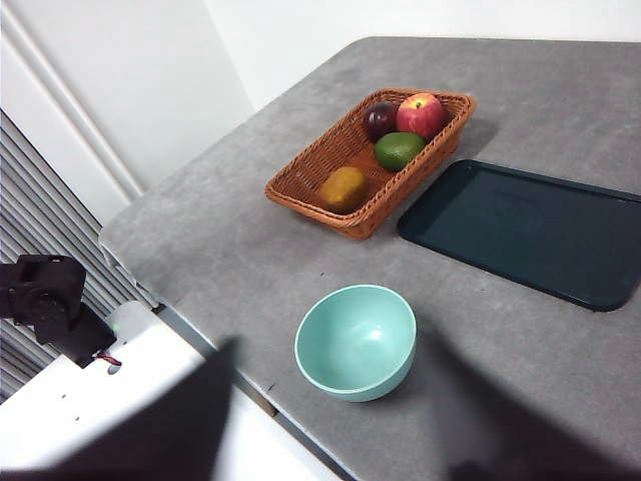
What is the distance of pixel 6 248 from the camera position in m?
1.34

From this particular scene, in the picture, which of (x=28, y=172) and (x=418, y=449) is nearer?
(x=418, y=449)

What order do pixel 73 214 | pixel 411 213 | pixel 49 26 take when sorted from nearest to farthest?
1. pixel 411 213
2. pixel 49 26
3. pixel 73 214

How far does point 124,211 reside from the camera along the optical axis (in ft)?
2.83

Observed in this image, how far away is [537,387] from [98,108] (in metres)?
1.42

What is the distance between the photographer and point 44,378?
60.1 cm

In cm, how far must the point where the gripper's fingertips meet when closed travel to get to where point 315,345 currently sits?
34.1

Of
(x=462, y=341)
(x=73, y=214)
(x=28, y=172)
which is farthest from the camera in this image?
(x=73, y=214)

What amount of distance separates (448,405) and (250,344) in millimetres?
459

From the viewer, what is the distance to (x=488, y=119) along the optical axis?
0.70 metres

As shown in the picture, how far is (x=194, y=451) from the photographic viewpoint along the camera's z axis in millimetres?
91

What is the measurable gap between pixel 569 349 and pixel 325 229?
0.34m

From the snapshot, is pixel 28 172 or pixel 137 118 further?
pixel 137 118

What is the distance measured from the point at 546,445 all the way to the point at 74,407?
61.2 cm

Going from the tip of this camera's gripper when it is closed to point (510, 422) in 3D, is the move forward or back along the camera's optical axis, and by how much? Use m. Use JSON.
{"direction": "back", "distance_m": 0.045}

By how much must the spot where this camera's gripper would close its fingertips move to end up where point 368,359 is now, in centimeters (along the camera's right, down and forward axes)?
(3.9, 9.3, 33.6)

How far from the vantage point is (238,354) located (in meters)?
0.53

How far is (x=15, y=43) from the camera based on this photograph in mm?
1172

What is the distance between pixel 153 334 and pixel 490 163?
509 millimetres

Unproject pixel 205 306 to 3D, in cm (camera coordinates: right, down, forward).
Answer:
(-16.4, 8.9, 60.3)

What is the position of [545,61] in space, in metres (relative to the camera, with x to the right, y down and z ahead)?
(0.366, -0.300, 0.766)

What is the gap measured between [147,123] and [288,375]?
1262 mm

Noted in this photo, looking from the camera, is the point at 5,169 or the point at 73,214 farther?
the point at 73,214

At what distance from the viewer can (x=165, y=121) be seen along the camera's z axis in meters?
1.53

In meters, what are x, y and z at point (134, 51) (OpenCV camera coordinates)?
(-0.591, -0.572, 1.384)

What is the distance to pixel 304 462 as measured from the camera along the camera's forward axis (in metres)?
0.42

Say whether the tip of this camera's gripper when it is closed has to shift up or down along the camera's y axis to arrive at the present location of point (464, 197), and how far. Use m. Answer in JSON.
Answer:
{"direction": "up", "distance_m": 0.084}
